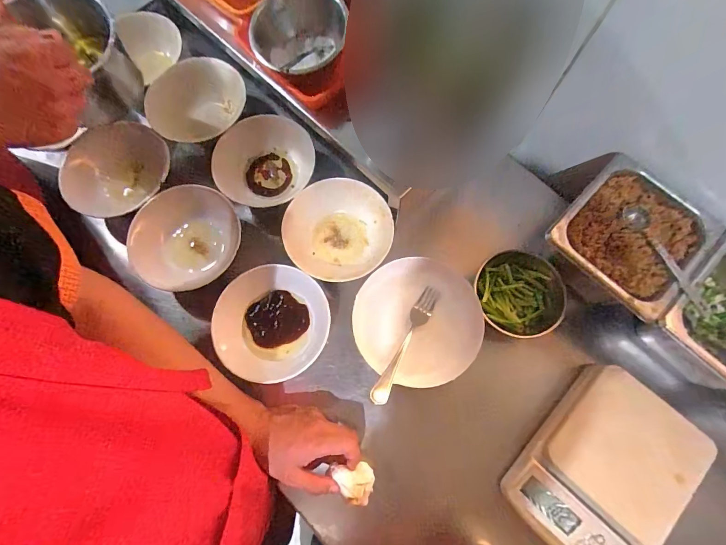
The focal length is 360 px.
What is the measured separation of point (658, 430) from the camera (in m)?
0.439

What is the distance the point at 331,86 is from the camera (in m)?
0.449

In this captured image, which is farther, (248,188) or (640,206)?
(248,188)

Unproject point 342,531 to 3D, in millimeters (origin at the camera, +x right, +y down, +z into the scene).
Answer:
(-29, 354, 489)

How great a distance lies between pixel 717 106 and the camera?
1.789ft

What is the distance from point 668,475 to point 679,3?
552mm

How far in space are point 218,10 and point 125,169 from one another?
28.0 centimetres

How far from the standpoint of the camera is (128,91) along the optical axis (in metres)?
0.524

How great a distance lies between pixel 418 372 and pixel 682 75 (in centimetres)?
56.0

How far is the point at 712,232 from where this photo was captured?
45.0cm

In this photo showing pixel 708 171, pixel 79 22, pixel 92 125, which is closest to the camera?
pixel 79 22

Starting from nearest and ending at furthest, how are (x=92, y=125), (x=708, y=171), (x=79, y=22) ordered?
(x=79, y=22) < (x=92, y=125) < (x=708, y=171)

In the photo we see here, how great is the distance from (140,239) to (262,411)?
31.3cm

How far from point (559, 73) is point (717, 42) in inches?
8.28

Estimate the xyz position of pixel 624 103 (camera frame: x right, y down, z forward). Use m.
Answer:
(0.391, -0.252, 0.534)

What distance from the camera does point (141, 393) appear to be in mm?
271

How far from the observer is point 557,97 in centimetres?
50.9

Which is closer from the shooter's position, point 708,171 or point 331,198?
point 331,198

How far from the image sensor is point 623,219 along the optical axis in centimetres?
46.6

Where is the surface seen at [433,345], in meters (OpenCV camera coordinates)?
(0.097, 0.100, 0.491)

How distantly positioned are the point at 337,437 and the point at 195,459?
0.163 m

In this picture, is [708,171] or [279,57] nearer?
[279,57]

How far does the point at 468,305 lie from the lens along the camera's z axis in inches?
19.64
